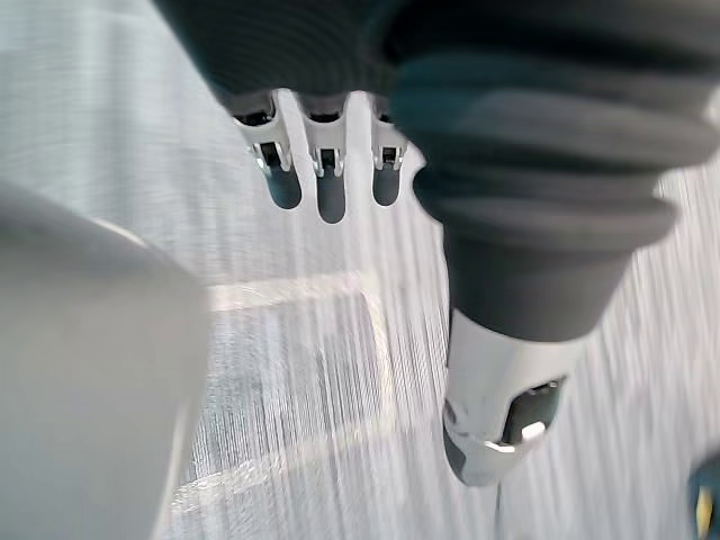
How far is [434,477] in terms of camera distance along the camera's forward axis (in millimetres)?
688

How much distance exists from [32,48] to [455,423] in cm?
65.9

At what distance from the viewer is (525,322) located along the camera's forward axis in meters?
0.063

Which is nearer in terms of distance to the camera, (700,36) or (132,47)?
(700,36)

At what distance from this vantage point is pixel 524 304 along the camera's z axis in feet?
0.199

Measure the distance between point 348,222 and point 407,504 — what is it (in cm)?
55.4

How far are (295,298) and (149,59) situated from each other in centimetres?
41.4

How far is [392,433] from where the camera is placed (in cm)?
64.9

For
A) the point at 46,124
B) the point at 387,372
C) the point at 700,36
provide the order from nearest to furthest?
the point at 700,36 < the point at 46,124 < the point at 387,372

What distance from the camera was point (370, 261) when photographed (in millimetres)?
659

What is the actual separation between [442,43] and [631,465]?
144.9 centimetres

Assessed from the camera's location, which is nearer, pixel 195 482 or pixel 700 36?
pixel 700 36

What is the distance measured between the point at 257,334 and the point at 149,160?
29.5cm

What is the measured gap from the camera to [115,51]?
18.67 inches

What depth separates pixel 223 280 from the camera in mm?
516

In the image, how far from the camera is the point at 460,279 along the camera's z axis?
6.6cm

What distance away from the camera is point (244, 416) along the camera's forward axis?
0.516 metres

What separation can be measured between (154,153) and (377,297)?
1.400ft

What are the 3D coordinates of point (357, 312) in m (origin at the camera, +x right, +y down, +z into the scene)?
(-0.023, 0.062, 0.634)

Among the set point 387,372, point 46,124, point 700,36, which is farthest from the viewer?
point 387,372

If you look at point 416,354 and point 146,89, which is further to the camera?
point 416,354

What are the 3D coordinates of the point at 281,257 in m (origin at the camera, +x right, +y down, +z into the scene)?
(-0.147, -0.037, 0.567)

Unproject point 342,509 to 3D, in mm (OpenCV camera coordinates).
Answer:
(-46, 396, 582)
